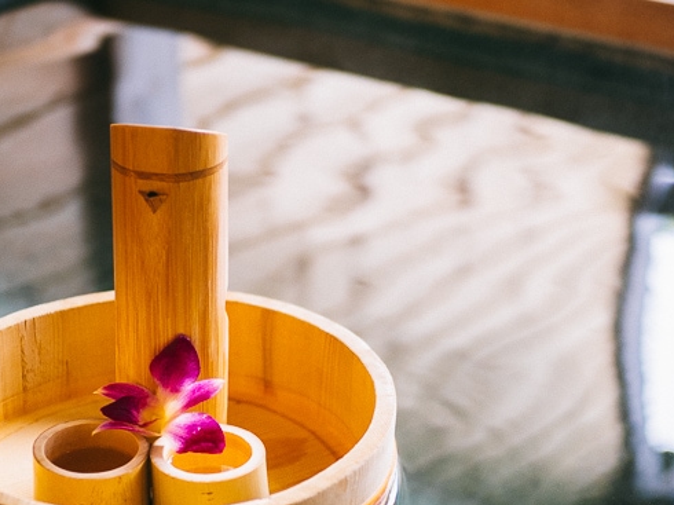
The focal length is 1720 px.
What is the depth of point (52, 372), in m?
1.13
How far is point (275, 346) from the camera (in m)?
1.15
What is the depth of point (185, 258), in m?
1.02
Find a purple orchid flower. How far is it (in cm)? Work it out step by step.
Location: (168, 402)
Edges: (96, 394), (216, 421)
Span in the image = √((216 - 96)² + (421 - 394)²) = 123 px
Physical span ≈ 7.4 cm
Distance = focal length × physical span / span in the image = 1720 × 7.4 / 123 = 103.5 cm
